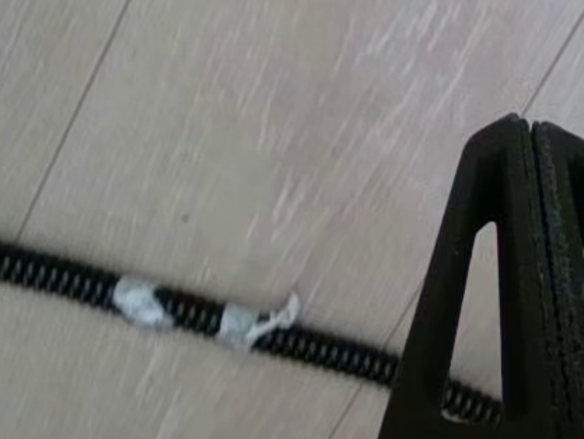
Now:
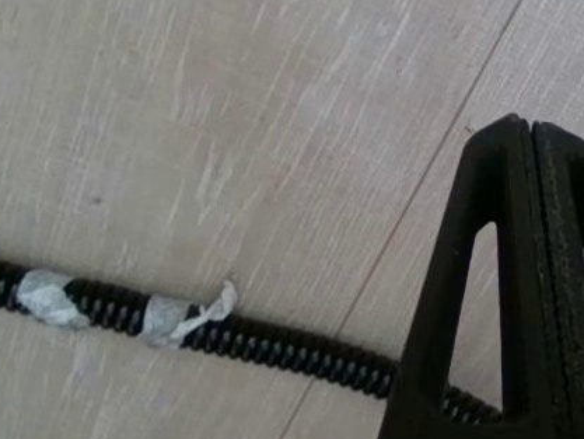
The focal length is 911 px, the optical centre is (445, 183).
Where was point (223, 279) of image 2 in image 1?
[289, 291]
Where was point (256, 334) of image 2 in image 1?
[317, 340]
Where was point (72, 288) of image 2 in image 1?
[159, 292]
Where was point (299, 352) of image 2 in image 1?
[352, 358]
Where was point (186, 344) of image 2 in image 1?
[256, 346]
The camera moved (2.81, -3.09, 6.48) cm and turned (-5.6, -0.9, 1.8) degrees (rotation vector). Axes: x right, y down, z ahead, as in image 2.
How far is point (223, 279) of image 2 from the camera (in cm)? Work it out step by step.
Same point in image 1: (289, 291)
Lens distortion: small
With the camera's turn undone = (289, 291) rotated by (5.6, 0.9, -1.8) degrees = (307, 206)
Shift in x = 307 - 223 = 84 px
Pixels from centre = 307 - 445 = -138 px
Depth = (focal length * move right - pixels from centre * move ahead) / shift = (911 * 2.81 - (-138) * 6.48) / 84 = (2559.91 - (-894.24)) / 84 = 3454.15 / 84 = 41.1 cm
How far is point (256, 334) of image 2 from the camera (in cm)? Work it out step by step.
Same point in image 1: (317, 340)
Lens distortion: small
With the camera's turn undone = (317, 340) rotated by (5.6, 0.9, -1.8) degrees = (337, 253)
Shift in x = 337 - 256 = 81 px
Pixels from centre = 337 - 445 = -108 px
Depth = (focal length * move right - pixels from centre * move ahead) / shift = (911 * 2.81 - (-108) * 6.48) / 81 = (2559.91 - (-699.84)) / 81 = 3259.75 / 81 = 40.2 cm
